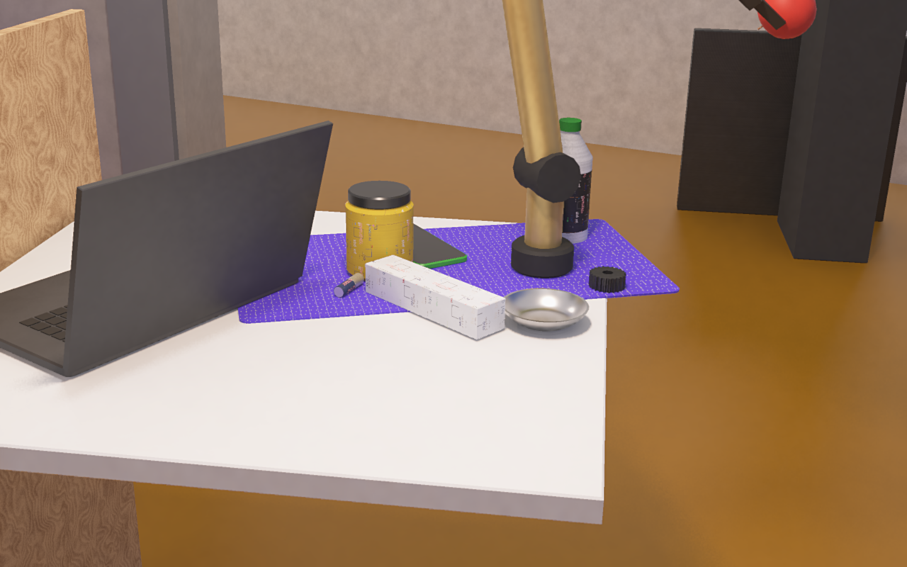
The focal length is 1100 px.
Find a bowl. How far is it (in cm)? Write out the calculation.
Pixel: (545, 308)
Endpoints: (505, 310), (588, 310)
Apparent span = 588 - 505 = 83 px
Real span ≈ 9.4 cm
Depth = focal length · real span / apparent span = 1100 · 9.4 / 83 = 124.6 cm
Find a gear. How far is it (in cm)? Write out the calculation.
Pixel: (606, 279)
Endpoints: (588, 278), (625, 280)
Apparent span = √((625 - 588)² + (280 - 278)²) = 37 px
Real span ≈ 4.4 cm
Depth = focal length · real span / apparent span = 1100 · 4.4 / 37 = 130.8 cm
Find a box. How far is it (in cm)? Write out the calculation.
Pixel: (436, 296)
Endpoints: (426, 317), (443, 274)
Apparent span = √((443 - 426)² + (317 - 274)²) = 46 px
Real span ≈ 5.5 cm
Depth = focal length · real span / apparent span = 1100 · 5.5 / 46 = 131.5 cm
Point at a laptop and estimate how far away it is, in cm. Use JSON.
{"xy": [171, 251], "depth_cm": 113.0}
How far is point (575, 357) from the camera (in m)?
1.174
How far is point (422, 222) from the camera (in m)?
1.586
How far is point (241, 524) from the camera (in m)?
2.057
